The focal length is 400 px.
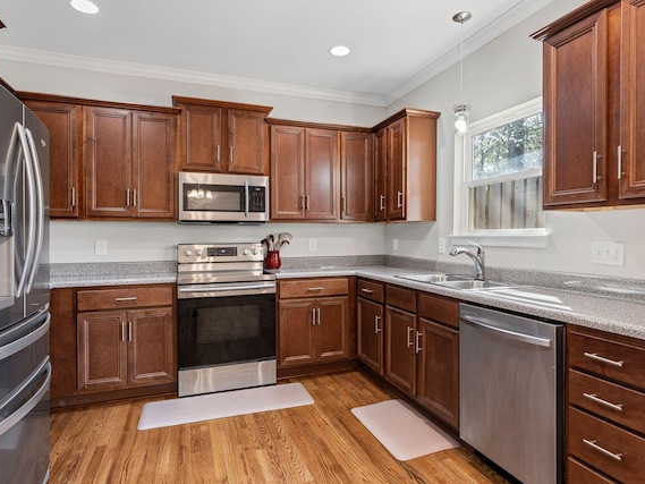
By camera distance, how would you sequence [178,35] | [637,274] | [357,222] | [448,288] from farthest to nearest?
[357,222] > [178,35] > [448,288] > [637,274]

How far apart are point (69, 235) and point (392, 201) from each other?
2.72 metres

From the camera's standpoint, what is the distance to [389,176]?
3612 millimetres

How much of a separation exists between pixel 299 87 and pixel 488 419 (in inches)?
130

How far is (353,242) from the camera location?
4.26m

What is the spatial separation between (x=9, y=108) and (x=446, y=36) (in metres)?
2.71

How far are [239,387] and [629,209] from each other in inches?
112

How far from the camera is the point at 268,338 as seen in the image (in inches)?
131

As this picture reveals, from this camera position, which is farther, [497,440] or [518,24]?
[518,24]

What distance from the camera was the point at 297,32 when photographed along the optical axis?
2.93 metres

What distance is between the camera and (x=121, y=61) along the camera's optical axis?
11.4ft

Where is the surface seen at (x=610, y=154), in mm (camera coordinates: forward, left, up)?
(1690, -1233, 373)

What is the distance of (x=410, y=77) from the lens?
373 centimetres

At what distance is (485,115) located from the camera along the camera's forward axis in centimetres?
290

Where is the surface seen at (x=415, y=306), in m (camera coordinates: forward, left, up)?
(2.69, -0.62, -0.43)

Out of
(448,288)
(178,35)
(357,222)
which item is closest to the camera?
(448,288)

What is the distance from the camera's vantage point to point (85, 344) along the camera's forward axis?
9.63 ft

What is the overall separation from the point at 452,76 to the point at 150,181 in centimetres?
259

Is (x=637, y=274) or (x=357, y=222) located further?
(x=357, y=222)

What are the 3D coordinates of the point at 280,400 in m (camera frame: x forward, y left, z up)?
(3.03, 0.31, -1.18)

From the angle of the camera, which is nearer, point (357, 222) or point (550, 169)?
point (550, 169)

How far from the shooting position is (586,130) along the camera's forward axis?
70.2 inches

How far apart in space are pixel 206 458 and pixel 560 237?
2365mm
